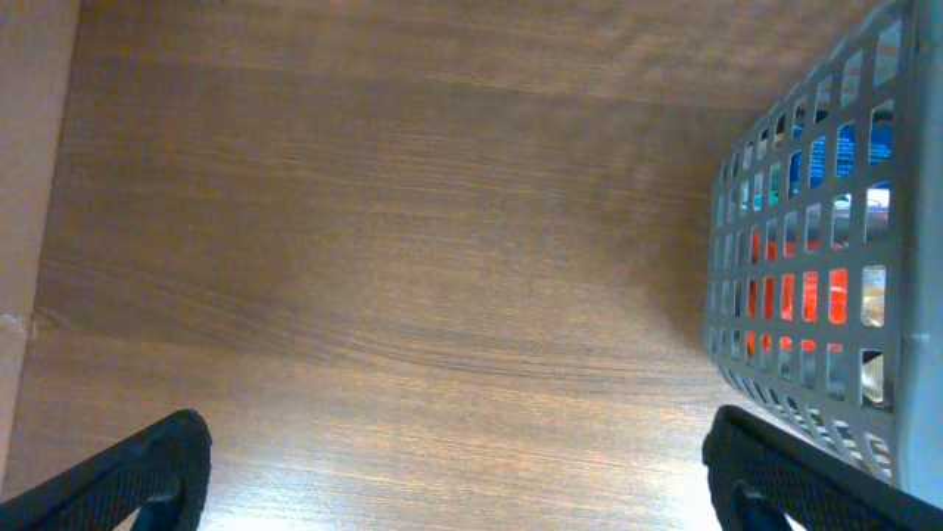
Depth-wise, along the approach, the laundry basket at 859,103 lies in front of the fingers by 14.2 cm.
Relative to where the gripper currently aims, the laundry basket at 859,103 lies 16.6 cm right and 4.5 cm up.
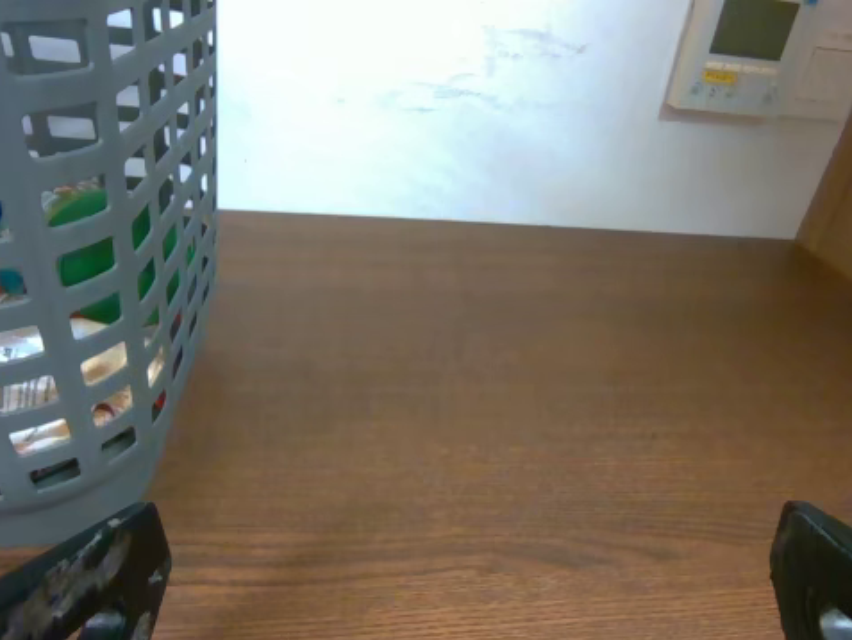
Depth-wise, along the approach, the basket at 61,86 lies in front of the fingers by 10.7 cm.
Relative to where the gripper currently aims, the basket at 61,86 lies 12.1 cm left and 6.4 cm up.
